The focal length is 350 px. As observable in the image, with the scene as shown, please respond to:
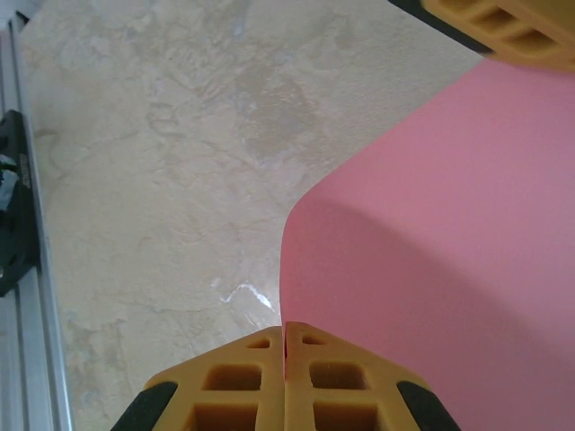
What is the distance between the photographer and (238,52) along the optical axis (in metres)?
0.221

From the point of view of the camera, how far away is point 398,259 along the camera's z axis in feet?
0.430

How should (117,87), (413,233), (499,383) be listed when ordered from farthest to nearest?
(117,87)
(413,233)
(499,383)

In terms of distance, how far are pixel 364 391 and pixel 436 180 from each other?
0.307ft

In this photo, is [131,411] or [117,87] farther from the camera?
[117,87]

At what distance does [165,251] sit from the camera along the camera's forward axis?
8.02 inches

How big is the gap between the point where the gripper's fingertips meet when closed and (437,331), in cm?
5.5

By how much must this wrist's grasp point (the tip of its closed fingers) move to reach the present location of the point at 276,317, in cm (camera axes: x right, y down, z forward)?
(-0.5, 1.2, 6.3)

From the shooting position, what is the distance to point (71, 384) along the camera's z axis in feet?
0.699

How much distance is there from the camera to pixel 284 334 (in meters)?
0.084

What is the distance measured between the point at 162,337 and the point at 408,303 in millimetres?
130

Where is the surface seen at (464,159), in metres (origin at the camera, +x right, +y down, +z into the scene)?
(0.065, -0.020, 0.128)

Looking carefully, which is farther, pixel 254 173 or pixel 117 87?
pixel 117 87

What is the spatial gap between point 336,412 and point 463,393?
0.071 metres

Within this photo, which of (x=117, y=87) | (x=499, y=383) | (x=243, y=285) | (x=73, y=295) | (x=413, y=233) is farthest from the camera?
(x=117, y=87)

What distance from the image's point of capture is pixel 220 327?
17.0 cm

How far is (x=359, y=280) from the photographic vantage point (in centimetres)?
13.4

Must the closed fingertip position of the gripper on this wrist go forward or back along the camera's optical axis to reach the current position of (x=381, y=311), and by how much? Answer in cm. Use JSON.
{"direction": "forward", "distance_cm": 3.3}

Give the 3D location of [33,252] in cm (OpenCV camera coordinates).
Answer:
(-19.5, 3.1, 27.2)

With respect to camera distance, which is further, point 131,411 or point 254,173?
point 254,173

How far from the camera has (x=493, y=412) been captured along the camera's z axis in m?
0.102

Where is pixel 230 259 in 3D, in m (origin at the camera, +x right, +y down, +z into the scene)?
(-0.028, 0.023, 0.179)

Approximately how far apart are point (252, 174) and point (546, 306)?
5.30 inches

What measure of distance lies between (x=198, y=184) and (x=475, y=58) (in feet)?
0.492

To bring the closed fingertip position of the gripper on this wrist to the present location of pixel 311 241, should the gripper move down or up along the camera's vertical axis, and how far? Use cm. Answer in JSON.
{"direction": "up", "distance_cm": 2.2}

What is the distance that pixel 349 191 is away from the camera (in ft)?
0.491

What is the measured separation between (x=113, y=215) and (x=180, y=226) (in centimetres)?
6.7
